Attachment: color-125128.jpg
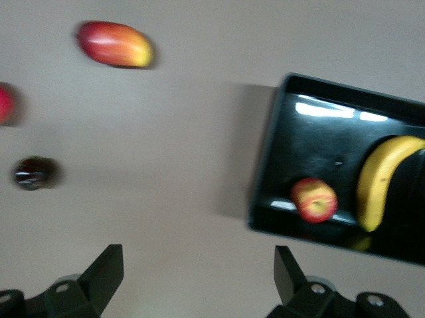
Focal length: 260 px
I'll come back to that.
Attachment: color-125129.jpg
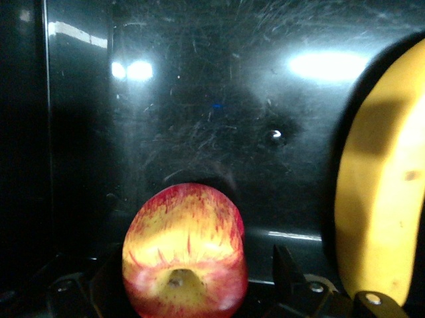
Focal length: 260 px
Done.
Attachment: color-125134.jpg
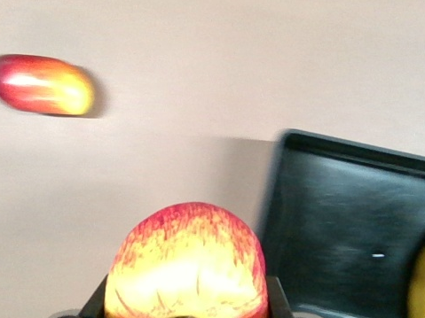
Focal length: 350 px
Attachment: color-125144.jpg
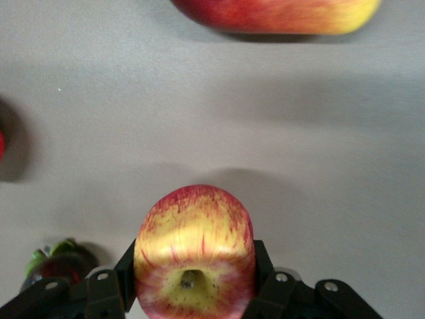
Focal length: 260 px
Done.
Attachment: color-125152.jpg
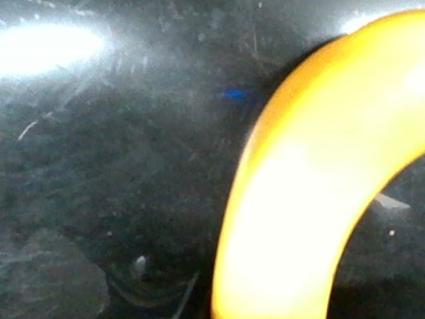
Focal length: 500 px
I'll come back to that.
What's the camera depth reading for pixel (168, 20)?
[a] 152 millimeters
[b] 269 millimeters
a
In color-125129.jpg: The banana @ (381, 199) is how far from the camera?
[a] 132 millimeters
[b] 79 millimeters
a
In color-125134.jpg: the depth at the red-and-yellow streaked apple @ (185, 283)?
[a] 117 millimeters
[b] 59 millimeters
a
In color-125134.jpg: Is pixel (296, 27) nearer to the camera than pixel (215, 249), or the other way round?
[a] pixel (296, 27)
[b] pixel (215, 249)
b
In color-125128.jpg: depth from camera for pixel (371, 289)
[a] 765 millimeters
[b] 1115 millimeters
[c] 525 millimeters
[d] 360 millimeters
c
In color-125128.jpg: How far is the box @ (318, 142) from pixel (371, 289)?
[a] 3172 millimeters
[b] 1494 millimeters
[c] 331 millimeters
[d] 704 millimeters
c
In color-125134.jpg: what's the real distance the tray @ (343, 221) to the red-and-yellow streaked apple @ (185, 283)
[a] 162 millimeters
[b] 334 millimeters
b
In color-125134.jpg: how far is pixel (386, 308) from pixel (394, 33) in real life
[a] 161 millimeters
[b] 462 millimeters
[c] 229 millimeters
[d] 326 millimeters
d
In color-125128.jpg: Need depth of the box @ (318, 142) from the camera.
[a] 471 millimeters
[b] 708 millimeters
a
